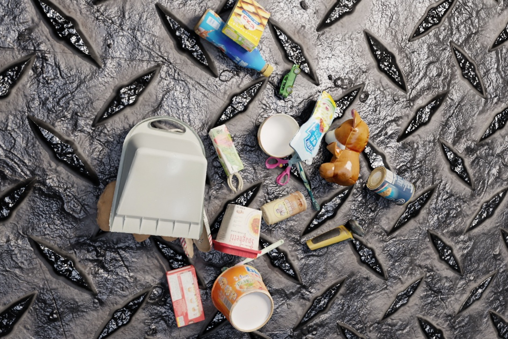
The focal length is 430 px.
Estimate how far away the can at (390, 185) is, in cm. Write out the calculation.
Edges: (369, 174), (411, 197)
Actual span ≈ 13.5 cm
Span in pixels = sqrt((411 - 369)^2 + (197 - 174)^2) = 48 px
Depth = focal length * actual span / span in pixels = 430 * 13.5 / 48 = 120.9 cm
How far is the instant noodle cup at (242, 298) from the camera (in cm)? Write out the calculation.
Edges: (222, 272), (267, 322)
Actual span ≈ 17.6 cm
Span in pixels = sqrt((267 - 222)^2 + (322 - 272)^2) = 67 px
Depth = focal length * actual span / span in pixels = 430 * 17.6 / 67 = 113.0 cm
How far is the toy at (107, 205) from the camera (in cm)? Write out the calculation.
Edges: (109, 183), (172, 241)
Actual span ≈ 21.1 cm
Span in pixels = sqrt((172 - 109)^2 + (241 - 183)^2) = 86 px
Depth = focal length * actual span / span in pixels = 430 * 21.1 / 86 = 105.5 cm
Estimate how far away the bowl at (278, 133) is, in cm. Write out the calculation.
Edges: (279, 113), (279, 158)
Actual span ≈ 11.7 cm
Span in pixels = 158 - 113 = 45 px
Depth = focal length * actual span / span in pixels = 430 * 11.7 / 45 = 111.8 cm
